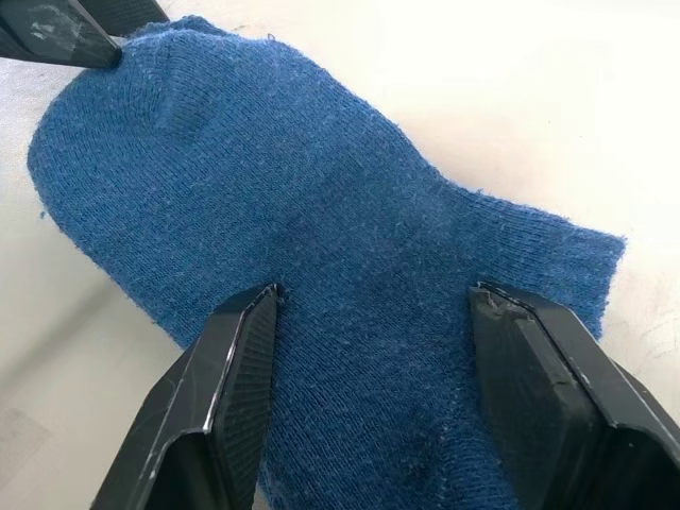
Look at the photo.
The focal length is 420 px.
Q1. what is distance between point column 294, row 175 and point column 640, row 395
Use millimeters.
A1. About 81 mm apart.

Q2. Distance, point column 190, row 90 to point column 79, row 97, in millimeters?
A2. 34 mm or so.

Q3. Does the gap between the lens and point column 327, row 385 exceed 140 mm? Write 1 for yes and 0 for no.
A3. 0

Q4. Compared to point column 482, row 380, how much farther from the lens is point column 79, row 97, in millimeters?
A4. 29 mm behind.

Q5. Estimate how far point column 126, row 283 lies from point column 327, row 385 in the physical scene. Use millimeters.
A5. roughly 56 mm

